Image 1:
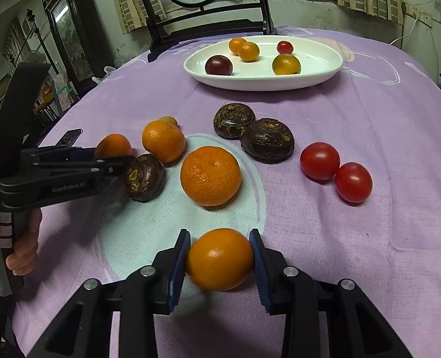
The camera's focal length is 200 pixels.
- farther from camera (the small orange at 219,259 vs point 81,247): Point 81,247.
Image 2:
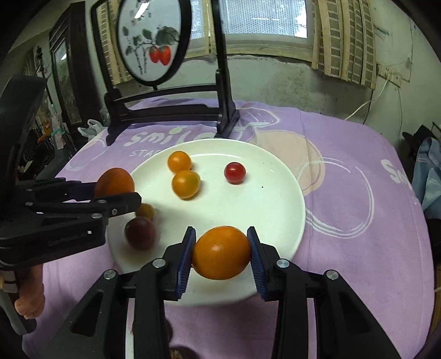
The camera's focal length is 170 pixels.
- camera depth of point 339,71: 43.4 centimeters.
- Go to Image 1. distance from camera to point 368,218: 11.2 centimeters.
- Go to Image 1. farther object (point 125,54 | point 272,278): Point 125,54.
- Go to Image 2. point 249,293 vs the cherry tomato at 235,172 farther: The cherry tomato at 235,172.
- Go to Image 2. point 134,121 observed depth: 41.6 centimeters.
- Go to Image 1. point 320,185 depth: 13.8 centimeters.
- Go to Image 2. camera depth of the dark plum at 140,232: 16.8 centimeters.
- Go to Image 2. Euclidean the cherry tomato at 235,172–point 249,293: 15.7 centimeters.
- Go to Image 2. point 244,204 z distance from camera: 22.7 centimeters.
